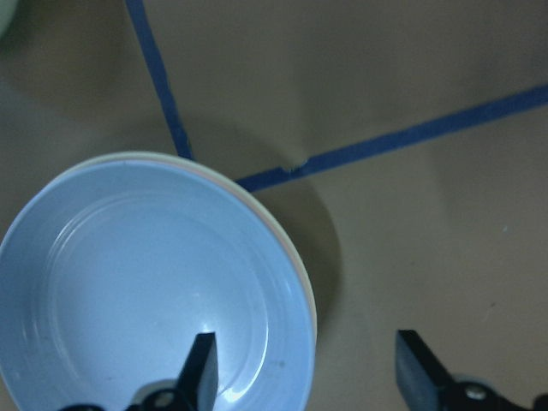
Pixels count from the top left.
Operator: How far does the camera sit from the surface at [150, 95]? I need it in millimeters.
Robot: approx. 240 millimeters
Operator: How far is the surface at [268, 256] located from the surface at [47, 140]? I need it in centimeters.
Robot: approx. 16.2 centimeters
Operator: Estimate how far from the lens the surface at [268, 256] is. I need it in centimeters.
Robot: approx. 23.7 centimeters
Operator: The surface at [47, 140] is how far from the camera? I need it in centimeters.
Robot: approx. 25.8 centimeters
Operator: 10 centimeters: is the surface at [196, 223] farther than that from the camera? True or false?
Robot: true
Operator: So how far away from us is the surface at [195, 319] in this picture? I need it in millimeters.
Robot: approx. 262 millimeters
